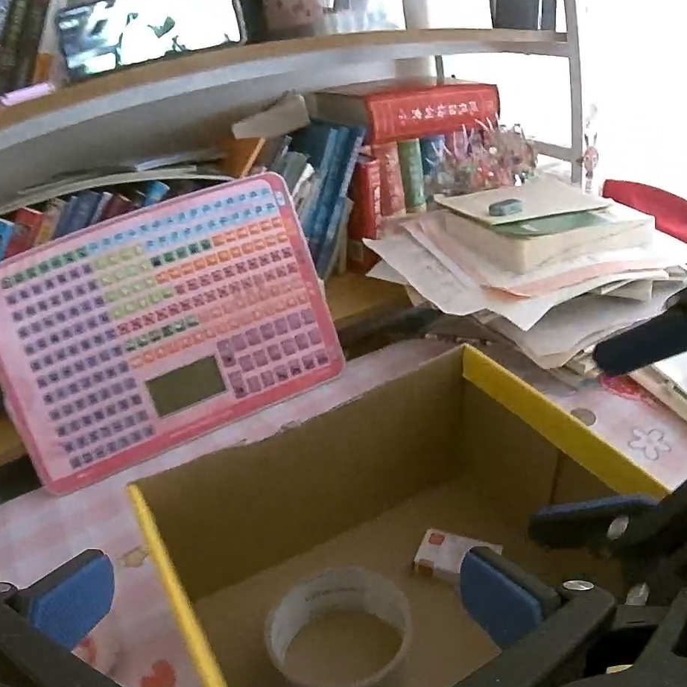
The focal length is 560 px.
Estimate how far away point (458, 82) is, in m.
0.621
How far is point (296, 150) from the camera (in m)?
0.594
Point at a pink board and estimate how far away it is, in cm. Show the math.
Location: (169, 320)
Edges: (115, 218), (200, 434)
Apparent size = √((200 - 115)² + (434 - 218)²) = 232 px
Physical size ≈ 21.5 cm
Depth = focal length · physical size / apparent size = 560 · 21.5 / 232 = 51.9 cm
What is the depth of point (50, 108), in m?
0.366
